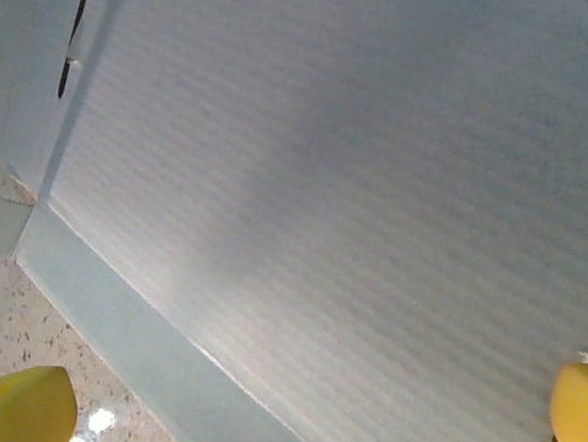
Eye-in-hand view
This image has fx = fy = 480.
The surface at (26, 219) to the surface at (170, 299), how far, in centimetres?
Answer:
The surface at (26, 219) and the surface at (170, 299) are 9.4cm apart.
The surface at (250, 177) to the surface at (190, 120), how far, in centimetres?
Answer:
The surface at (250, 177) and the surface at (190, 120) are 3.0cm apart.
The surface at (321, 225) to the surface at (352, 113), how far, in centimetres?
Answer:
The surface at (321, 225) and the surface at (352, 113) are 3.0cm apart.
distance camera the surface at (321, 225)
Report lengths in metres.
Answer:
Along the camera's viewing axis, the surface at (321, 225) is 0.126m out.
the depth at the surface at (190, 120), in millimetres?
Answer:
Measured from the camera, the surface at (190, 120) is 151mm away.
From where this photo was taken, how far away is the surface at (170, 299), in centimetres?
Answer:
Along the camera's viewing axis, the surface at (170, 299) is 16.2cm out.
